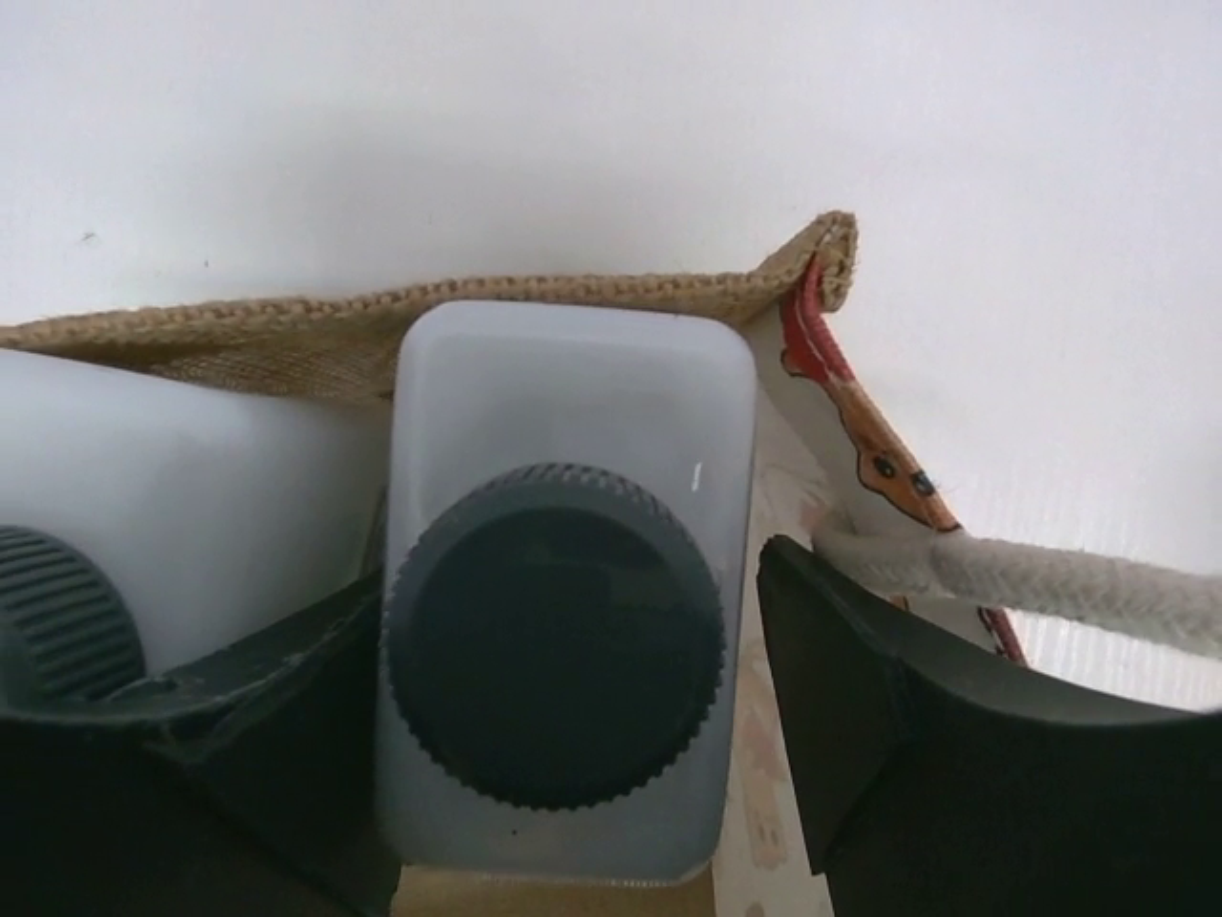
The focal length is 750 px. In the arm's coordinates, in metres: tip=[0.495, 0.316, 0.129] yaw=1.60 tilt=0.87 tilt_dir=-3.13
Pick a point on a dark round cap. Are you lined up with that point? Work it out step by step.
Dark round cap: at (554, 644)
Spot straight below the gripper: (606, 552)
Gap right in the image: about -0.006 m
Gap up in the image: about -0.001 m
Image right, in the arm's axes = (cos(yaw), sin(yaw)) = (cos(1.60), sin(1.60)) = (-0.029, 1.000)
Image up, in the arm's axes = (-sin(yaw), cos(yaw)) = (-1.000, -0.029)
Move = gap right * image right + gap up * image up = -0.006 * (-0.029, 1.000) + (-0.001) * (-1.000, -0.029) = (0.001, -0.006) m
New position = tip + move = (0.495, 0.316) + (0.001, -0.006) = (0.496, 0.310) m
Distance to move = sqrt(0.001^2 + (-0.006)^2) = 0.006 m
Lined up (within 0.02 m)? 0.006 < 0.02, so yes
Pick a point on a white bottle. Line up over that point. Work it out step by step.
White bottle: at (569, 453)
Spot straight below the gripper: (606, 552)
Gap right in the image: about -0.005 m
Gap up in the image: about 0.019 m
Image right, in the arm's axes = (cos(yaw), sin(yaw)) = (cos(1.60), sin(1.60)) = (-0.029, 1.000)
Image up, in the arm's axes = (-sin(yaw), cos(yaw)) = (-1.000, -0.029)
Move = gap right * image right + gap up * image up = -0.005 * (-0.029, 1.000) + 0.019 * (-1.000, -0.029) = (-0.019, -0.006) m
New position = tip + move = (0.495, 0.316) + (-0.019, -0.006) = (0.476, 0.310) m
Distance to move = sqrt((-0.019)^2 + (-0.006)^2) = 0.01992 m
Lined up to begin with (within 0.02 m)? 0.01992 < 0.02, so yes
